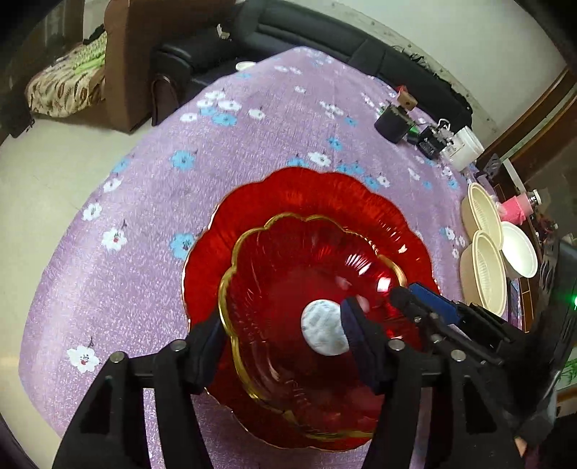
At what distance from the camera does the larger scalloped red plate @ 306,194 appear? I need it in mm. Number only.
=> 165
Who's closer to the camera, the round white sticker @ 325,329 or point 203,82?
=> round white sticker @ 325,329
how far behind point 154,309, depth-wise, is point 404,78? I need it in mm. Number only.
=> 841
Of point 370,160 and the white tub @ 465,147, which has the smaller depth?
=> point 370,160
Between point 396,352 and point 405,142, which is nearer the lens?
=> point 396,352
